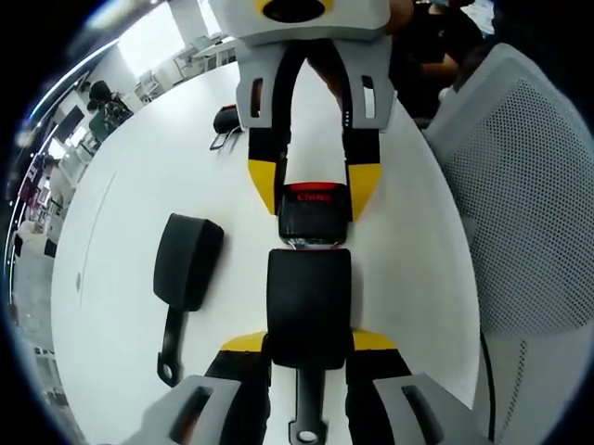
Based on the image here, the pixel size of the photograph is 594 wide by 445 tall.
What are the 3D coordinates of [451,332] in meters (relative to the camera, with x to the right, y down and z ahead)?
(0.114, 0.075, 0.108)

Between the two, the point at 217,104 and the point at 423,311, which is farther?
the point at 217,104

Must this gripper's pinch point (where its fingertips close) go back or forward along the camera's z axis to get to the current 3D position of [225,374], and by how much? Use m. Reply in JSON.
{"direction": "back", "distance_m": 0.058}

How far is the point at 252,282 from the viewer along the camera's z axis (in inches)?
5.58

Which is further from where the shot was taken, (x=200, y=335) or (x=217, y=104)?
(x=217, y=104)

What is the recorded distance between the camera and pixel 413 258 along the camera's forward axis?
134 mm

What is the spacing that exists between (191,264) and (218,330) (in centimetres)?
5.5

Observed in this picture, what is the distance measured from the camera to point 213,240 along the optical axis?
0.480 feet

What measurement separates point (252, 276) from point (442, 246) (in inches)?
6.09

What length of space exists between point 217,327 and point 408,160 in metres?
0.230

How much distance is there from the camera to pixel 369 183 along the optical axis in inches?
4.78

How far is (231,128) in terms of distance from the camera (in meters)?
0.204

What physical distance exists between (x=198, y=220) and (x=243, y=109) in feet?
0.293

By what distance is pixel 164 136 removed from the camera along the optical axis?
0.250 meters

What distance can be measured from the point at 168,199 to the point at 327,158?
0.184 metres

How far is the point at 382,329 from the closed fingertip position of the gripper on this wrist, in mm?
51

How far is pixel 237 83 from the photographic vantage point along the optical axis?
0.284 meters

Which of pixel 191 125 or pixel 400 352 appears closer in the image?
pixel 400 352

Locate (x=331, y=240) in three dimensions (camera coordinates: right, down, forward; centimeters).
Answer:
(1.8, 0.3, 13.5)

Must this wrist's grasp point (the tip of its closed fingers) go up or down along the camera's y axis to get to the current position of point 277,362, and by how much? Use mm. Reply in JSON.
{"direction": "down", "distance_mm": 20}

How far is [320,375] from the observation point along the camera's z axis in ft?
0.341

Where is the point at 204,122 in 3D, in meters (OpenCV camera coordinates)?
(-0.156, -0.174, 0.237)

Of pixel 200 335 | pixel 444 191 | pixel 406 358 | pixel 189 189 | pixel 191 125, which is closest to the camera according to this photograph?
pixel 406 358

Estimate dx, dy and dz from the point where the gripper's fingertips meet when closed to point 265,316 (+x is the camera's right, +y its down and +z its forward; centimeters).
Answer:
(-3.2, 0.0, 1.6)

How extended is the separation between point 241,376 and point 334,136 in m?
0.213

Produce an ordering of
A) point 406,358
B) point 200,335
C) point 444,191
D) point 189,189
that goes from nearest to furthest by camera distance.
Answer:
point 406,358
point 200,335
point 444,191
point 189,189

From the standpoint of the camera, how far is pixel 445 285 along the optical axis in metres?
0.122
